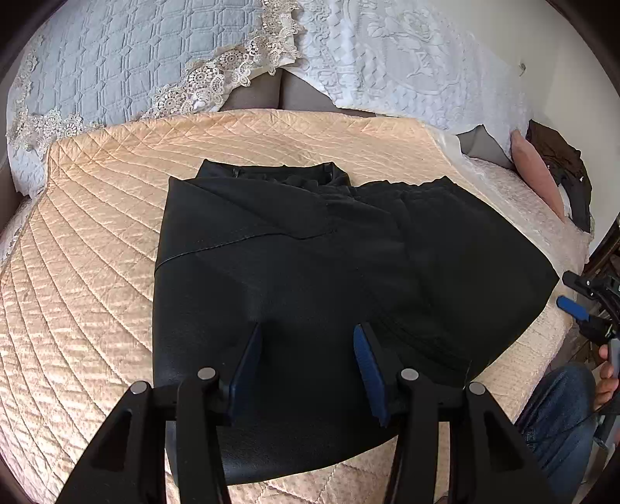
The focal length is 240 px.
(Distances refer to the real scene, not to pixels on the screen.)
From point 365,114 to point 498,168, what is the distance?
0.649 meters

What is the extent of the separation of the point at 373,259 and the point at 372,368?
85mm

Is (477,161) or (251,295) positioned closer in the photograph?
(251,295)

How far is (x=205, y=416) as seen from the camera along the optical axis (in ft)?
0.181

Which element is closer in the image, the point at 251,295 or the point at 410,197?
the point at 251,295

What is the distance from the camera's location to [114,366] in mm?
109

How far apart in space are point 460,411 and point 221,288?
0.430ft

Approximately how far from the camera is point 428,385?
6.7 centimetres

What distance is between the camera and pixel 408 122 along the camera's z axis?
0.457m

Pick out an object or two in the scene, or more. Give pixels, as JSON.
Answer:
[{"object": "thin black cable", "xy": [587, 418]}]

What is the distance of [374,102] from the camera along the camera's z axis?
0.439m

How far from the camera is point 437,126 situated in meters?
0.512

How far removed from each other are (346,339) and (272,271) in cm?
5.7

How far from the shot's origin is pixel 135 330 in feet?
0.432

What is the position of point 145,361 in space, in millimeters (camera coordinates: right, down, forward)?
(-104, 63, 119)

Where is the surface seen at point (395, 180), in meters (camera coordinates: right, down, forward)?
(0.141, -0.134, 0.341)

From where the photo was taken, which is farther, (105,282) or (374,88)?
(374,88)

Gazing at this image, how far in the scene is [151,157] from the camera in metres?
0.299
